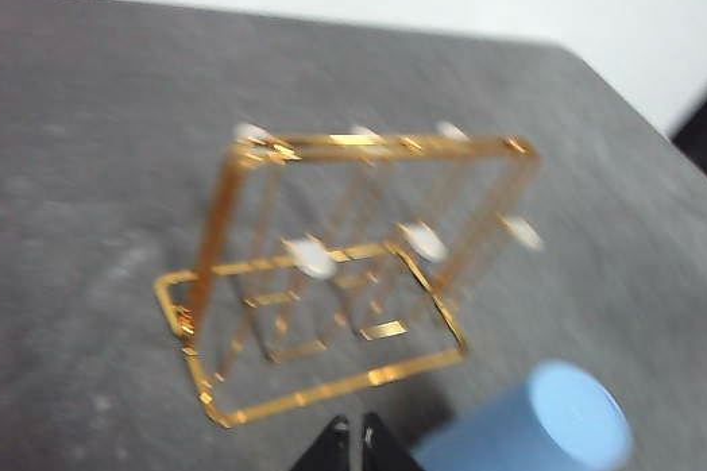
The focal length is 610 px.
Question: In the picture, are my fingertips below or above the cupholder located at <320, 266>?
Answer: Below

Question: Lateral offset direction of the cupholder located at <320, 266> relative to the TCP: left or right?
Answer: Left

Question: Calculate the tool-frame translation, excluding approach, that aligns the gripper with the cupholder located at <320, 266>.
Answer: Left 2.0 cm and down 3.4 cm

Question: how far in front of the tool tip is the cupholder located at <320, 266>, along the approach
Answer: Roughly 20.6 cm

